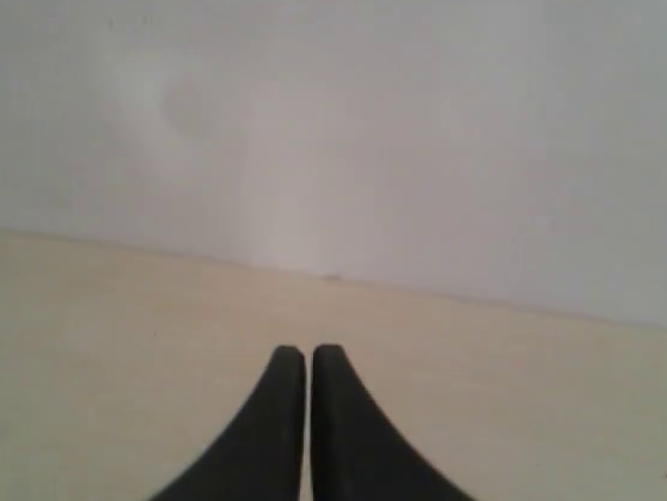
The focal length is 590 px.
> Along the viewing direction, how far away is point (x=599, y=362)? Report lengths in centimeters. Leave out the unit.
51.2
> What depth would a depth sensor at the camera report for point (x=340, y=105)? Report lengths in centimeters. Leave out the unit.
55.5
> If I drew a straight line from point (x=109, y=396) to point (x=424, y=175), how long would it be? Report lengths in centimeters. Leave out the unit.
34.8
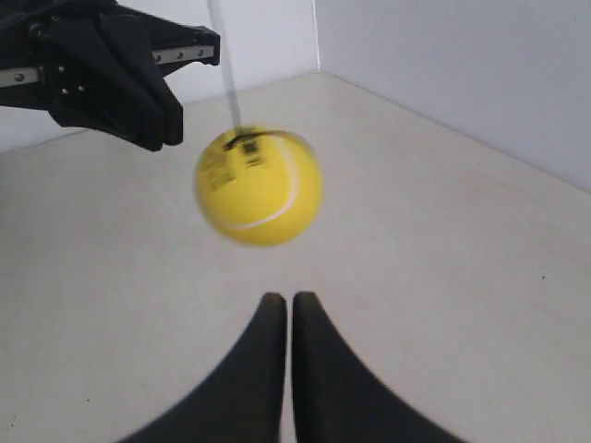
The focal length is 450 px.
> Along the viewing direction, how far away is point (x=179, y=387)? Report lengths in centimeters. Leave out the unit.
33.5
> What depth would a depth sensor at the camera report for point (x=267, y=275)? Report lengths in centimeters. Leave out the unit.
43.4
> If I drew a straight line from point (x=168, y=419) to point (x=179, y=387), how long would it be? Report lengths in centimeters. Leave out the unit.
29.8
